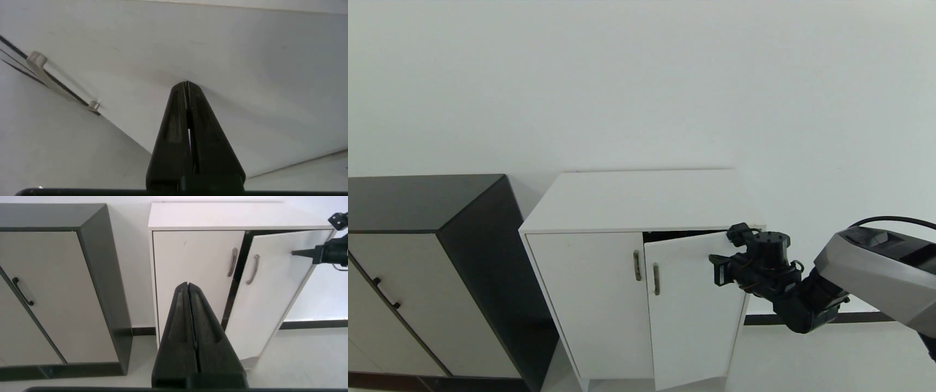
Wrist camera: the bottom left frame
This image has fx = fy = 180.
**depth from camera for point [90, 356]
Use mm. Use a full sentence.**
In this image, the depth of point [90, 356] is roughly 808mm.

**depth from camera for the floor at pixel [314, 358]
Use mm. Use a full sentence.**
In this image, the depth of the floor at pixel [314, 358] is roughly 1031mm.

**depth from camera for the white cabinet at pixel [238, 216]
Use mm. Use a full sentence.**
In this image, the depth of the white cabinet at pixel [238, 216] is roughly 538mm.

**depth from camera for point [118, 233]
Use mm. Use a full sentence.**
In this image, the depth of point [118, 233] is roughly 739mm.

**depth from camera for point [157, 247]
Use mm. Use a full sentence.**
In this image, the depth of point [157, 247] is roughly 482mm.

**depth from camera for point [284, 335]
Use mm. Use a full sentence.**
In this image, the depth of point [284, 335] is roughly 1127mm.

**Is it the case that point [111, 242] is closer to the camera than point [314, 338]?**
Yes.

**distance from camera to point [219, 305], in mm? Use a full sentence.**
From the viewpoint of this photo, point [219, 305] is 639mm away.

